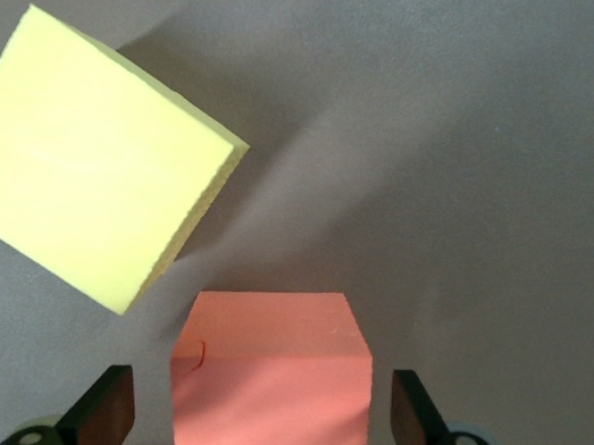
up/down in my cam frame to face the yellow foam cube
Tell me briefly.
Go up to aim at the yellow foam cube.

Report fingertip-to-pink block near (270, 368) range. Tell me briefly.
Distance is 1.4 inches.

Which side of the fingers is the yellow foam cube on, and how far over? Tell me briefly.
That's 1.9 inches left.

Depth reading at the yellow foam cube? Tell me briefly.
Close to 4.7 inches.

